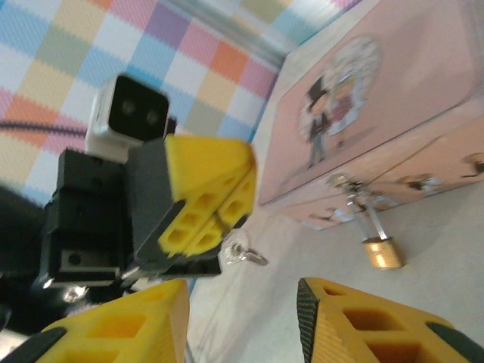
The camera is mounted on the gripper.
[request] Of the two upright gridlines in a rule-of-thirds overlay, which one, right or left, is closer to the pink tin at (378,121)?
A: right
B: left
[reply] A
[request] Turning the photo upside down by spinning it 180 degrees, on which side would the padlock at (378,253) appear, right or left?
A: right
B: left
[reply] B
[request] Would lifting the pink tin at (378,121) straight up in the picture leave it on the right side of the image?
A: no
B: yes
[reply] B
